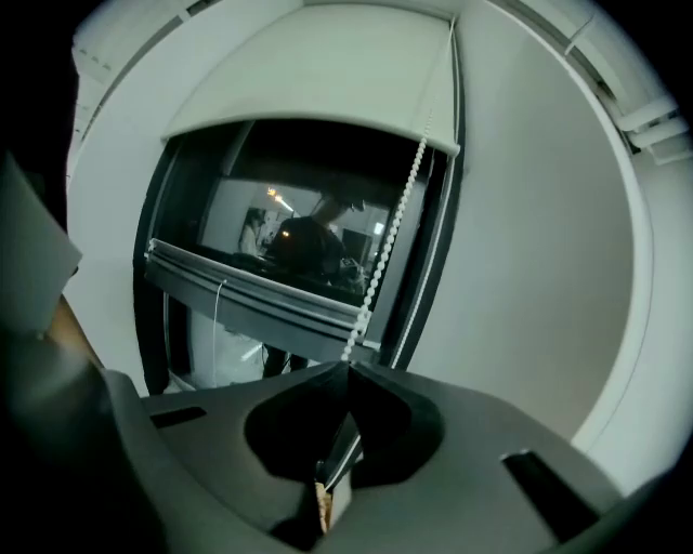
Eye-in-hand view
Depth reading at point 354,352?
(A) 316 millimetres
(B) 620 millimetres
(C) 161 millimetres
A
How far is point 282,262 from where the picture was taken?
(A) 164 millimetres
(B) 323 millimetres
B
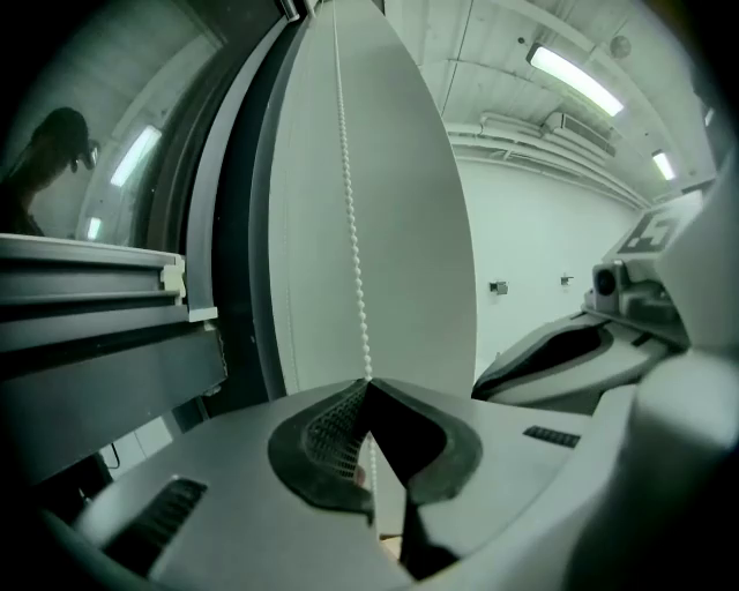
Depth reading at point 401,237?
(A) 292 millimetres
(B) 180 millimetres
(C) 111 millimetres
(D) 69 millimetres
B
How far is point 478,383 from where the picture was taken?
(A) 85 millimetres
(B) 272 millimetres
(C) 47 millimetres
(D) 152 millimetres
A
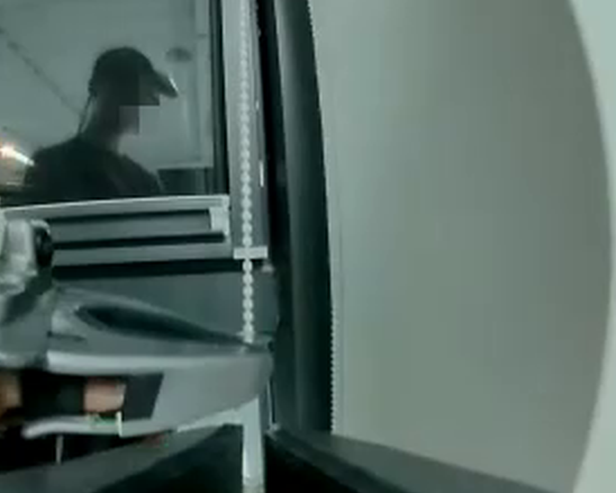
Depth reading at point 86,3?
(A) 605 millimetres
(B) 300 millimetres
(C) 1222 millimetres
B
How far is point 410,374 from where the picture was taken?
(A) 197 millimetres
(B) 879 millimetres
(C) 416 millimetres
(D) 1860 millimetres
A
